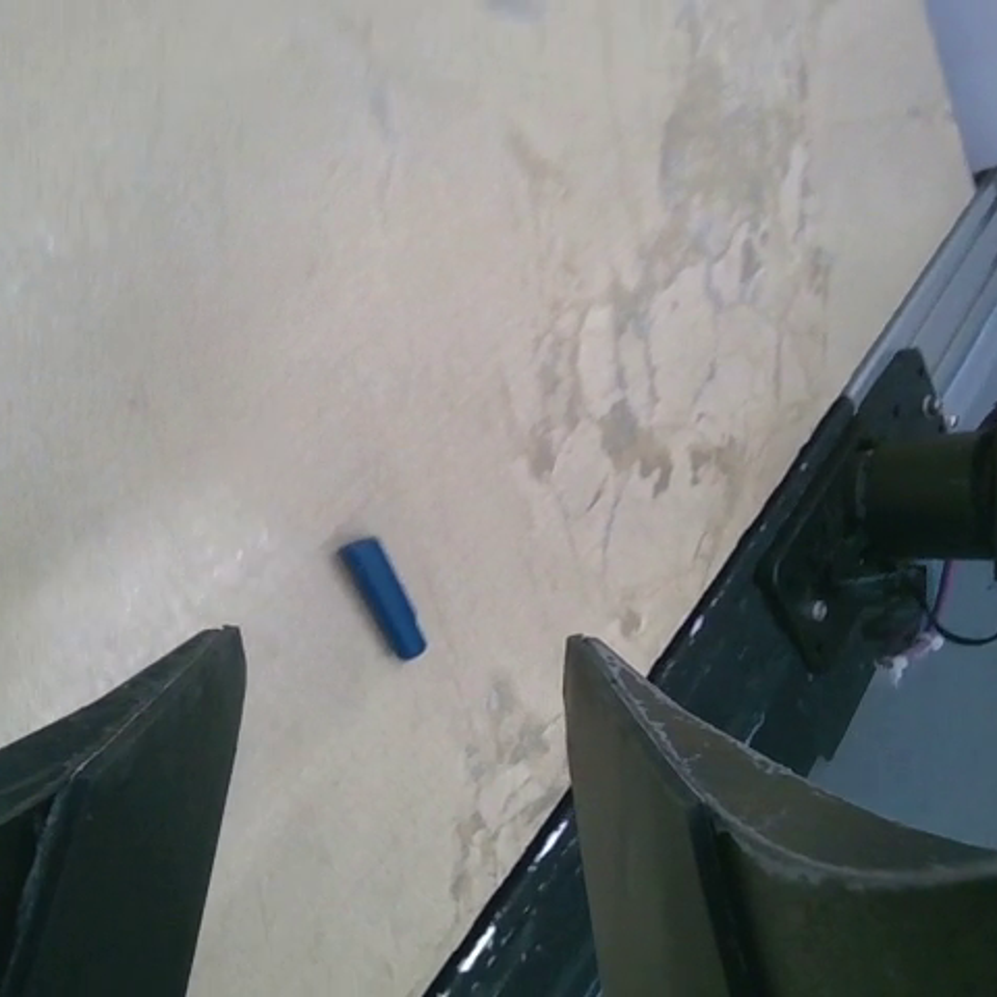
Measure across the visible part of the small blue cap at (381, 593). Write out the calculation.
Actual size ≈ 4.1 cm
Opposite edges: (355, 540), (413, 657)
Size in pixels = √((413 − 355)² + (657 − 540)²) = 131 px
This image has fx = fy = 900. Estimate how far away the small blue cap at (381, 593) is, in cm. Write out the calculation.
Depth = focal length × actual size ÷ size in pixels = 900 × 4.1 ÷ 131 = 28.2 cm
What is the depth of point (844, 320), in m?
0.47
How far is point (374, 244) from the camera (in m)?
0.28
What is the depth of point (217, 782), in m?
0.13
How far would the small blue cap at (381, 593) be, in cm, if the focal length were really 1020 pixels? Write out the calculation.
Depth = focal length × actual size ÷ size in pixels = 1020 × 4.1 ÷ 131 = 31.9 cm
